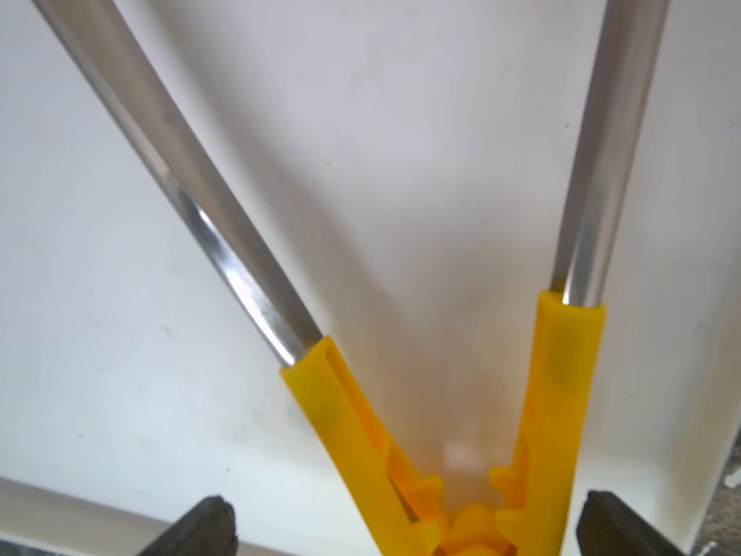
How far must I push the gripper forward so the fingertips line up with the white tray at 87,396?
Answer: The white tray at 87,396 is 0.035 meters ahead.
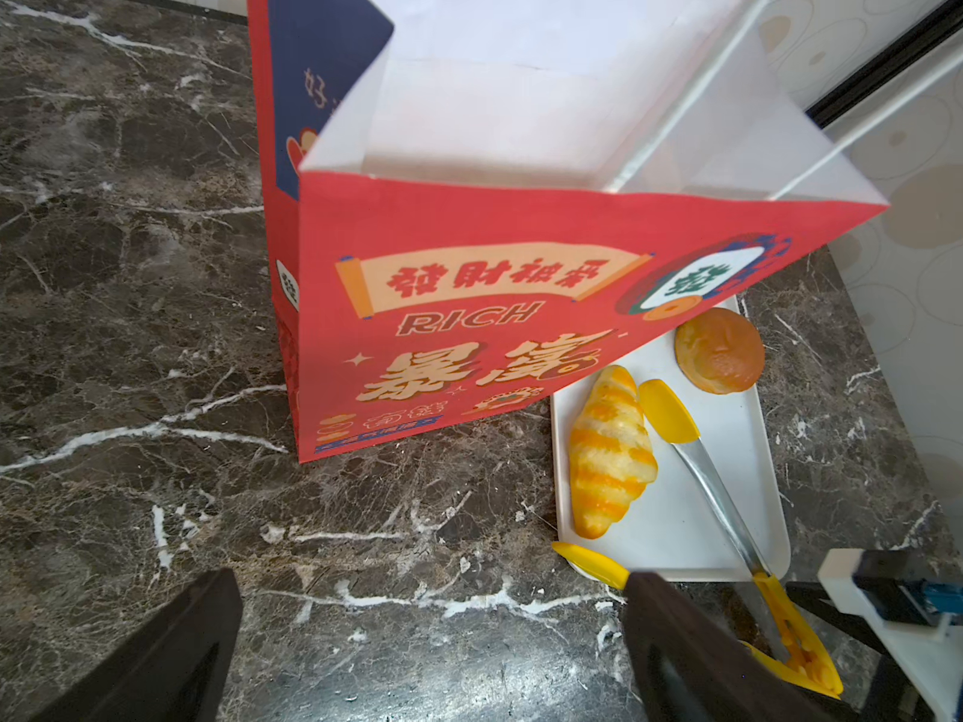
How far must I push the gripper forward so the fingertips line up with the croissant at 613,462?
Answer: The croissant at 613,462 is 0.208 meters ahead.
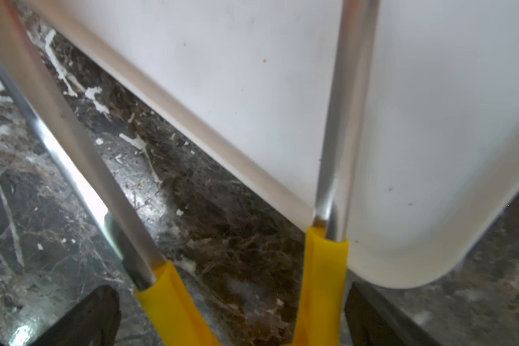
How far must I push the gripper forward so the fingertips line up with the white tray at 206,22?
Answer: The white tray at 206,22 is 0.070 meters ahead.
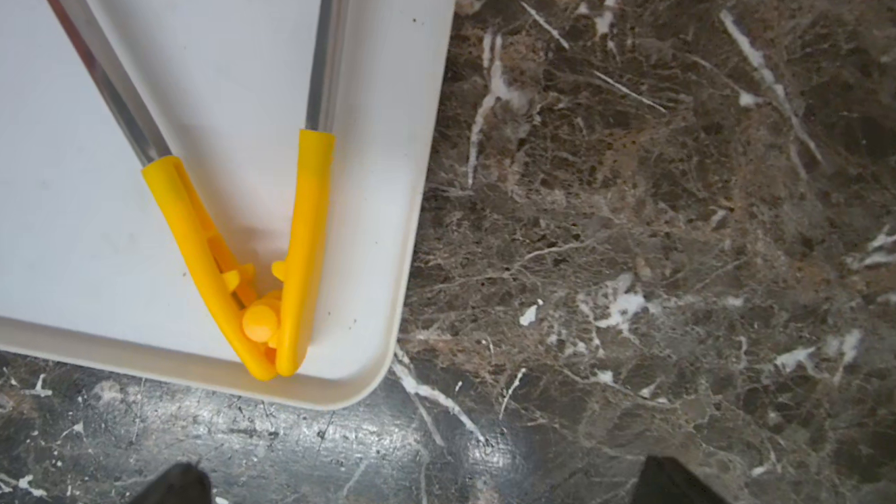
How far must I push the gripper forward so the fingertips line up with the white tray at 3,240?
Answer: The white tray at 3,240 is 0.132 meters ahead.
